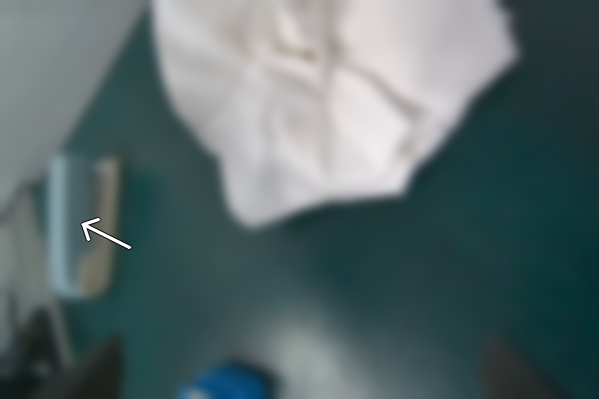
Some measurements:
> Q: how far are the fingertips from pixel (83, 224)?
16.5 in
